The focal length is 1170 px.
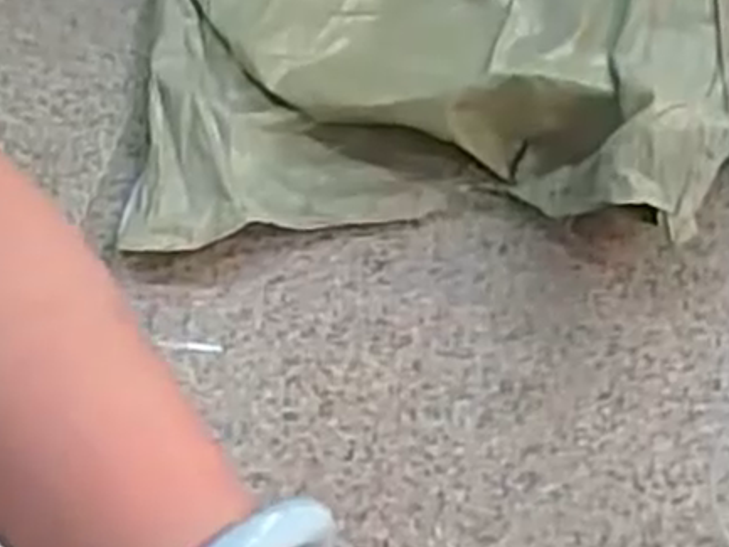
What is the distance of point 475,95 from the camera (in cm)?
152.7

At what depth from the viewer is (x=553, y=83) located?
4.920 ft

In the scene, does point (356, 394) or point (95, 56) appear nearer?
point (356, 394)

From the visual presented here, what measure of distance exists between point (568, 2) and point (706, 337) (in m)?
0.663

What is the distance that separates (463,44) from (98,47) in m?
0.606

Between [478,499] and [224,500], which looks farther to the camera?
[478,499]

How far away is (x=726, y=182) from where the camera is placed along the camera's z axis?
1.592m

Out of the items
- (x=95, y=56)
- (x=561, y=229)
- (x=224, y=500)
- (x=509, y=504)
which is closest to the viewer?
(x=224, y=500)

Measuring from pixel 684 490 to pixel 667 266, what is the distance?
1.026ft

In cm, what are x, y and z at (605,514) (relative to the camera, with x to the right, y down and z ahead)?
(27.0, 26.5, 135.2)

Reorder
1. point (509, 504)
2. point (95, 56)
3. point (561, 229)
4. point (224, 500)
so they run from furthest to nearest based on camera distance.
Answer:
1. point (95, 56)
2. point (561, 229)
3. point (509, 504)
4. point (224, 500)

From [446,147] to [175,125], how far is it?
0.408 metres

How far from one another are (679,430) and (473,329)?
28.3 centimetres

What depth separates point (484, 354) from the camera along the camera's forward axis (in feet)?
4.906

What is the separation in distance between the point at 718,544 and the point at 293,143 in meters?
0.798

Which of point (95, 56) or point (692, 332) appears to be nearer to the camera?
point (692, 332)

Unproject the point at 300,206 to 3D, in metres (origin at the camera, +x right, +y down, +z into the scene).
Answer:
(-0.089, -0.095, 1.640)

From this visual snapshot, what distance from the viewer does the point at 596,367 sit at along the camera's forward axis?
1.464 metres

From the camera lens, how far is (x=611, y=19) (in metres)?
1.836

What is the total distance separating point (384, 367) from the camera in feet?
4.928

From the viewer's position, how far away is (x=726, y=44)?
5.804ft

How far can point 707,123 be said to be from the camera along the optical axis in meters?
1.375

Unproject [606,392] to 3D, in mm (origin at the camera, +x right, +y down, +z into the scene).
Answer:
(293, 142, 1441)
